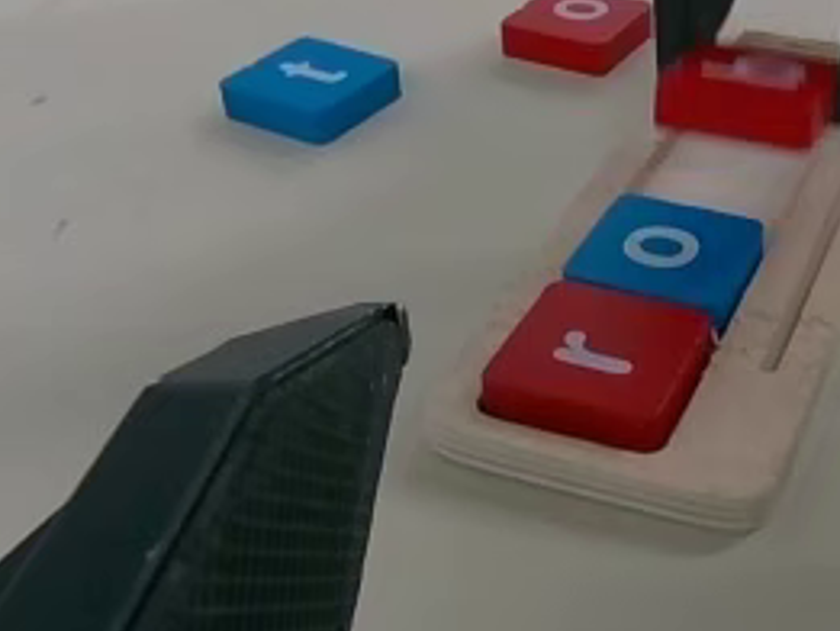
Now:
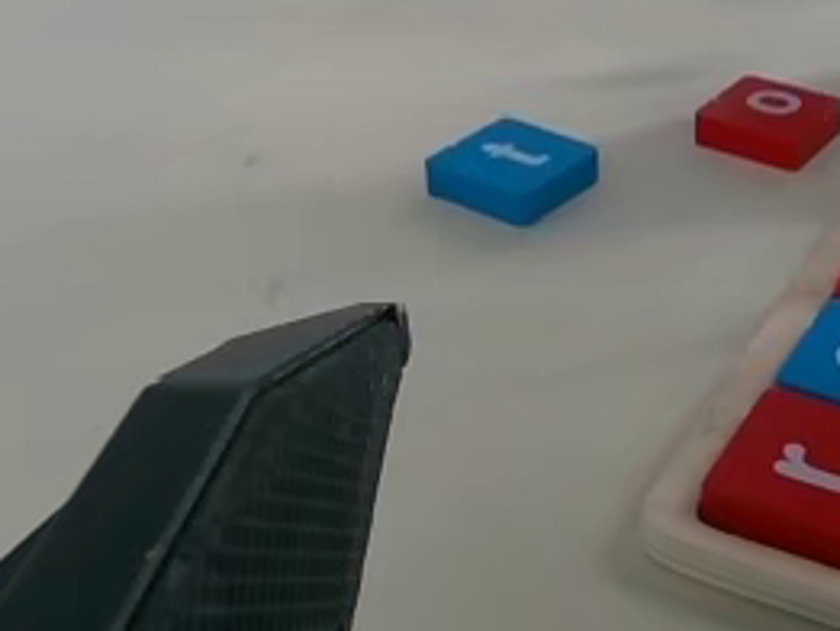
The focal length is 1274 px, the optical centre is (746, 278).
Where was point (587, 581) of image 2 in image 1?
hidden
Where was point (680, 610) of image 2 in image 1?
[462, 497]
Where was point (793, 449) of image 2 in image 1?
[574, 336]
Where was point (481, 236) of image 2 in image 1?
[277, 156]
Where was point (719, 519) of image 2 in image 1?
[498, 408]
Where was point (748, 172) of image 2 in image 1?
[552, 78]
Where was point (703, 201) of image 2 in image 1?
[506, 110]
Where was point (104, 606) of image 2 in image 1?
on the gripper
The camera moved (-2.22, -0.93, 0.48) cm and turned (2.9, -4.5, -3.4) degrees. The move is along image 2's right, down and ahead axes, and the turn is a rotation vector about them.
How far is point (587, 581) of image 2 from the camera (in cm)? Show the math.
Same point in image 1: hidden, so can't triangulate
Estimated depth ≈ 21.1 cm
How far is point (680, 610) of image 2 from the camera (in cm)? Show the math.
Same point in image 1: (462, 497)
Lens distortion: small
With the camera's turn undone = (462, 497) rotated by (-2.9, 4.5, 3.4) degrees = (549, 546)
Shift in x = 549 − 680 = -131 px
Pixels from centre = 549 − 746 = -197 px
Depth = (focal length × move right − pixels from centre × move ahead) / shift = (1274 × (-2.22) − (-197) × 0.48) / (-131) = (-2828.28 − (-94.56)) / (-131) = -2733.72 / (-131) = 20.9 cm
